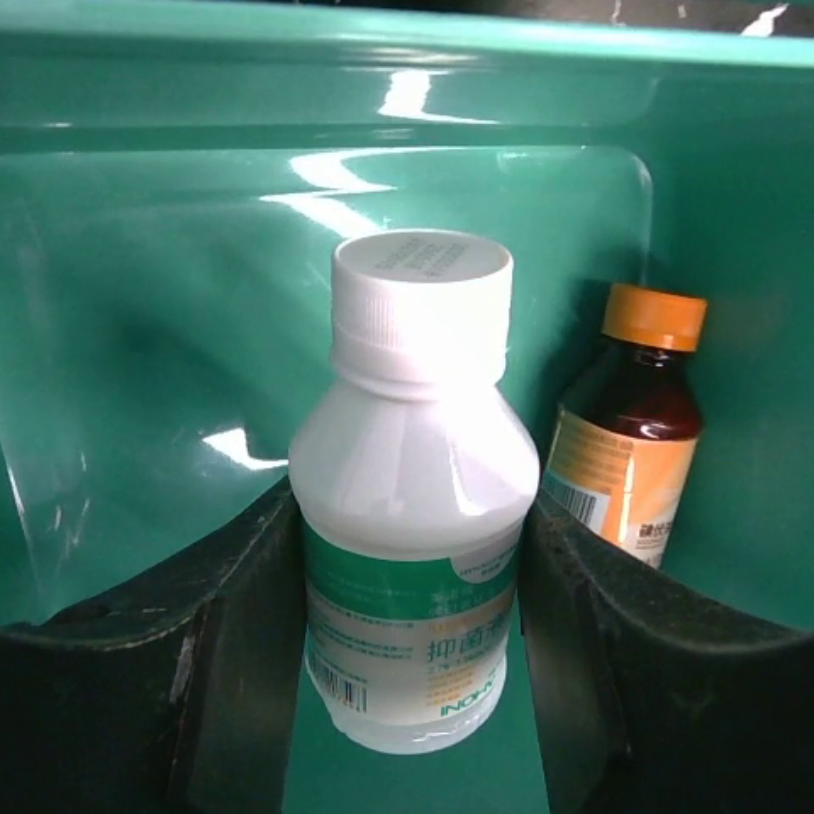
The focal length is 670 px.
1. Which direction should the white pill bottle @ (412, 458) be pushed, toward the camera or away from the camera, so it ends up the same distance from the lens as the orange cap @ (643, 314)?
away from the camera
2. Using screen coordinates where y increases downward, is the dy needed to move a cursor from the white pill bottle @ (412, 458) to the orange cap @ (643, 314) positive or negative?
negative
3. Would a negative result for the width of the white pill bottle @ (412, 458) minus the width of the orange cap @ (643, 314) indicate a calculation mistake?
yes
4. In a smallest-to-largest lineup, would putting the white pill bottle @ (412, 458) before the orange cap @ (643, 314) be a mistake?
yes
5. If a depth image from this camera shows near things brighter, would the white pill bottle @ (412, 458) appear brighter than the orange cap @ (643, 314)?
yes
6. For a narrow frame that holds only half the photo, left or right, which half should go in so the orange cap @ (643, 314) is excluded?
left
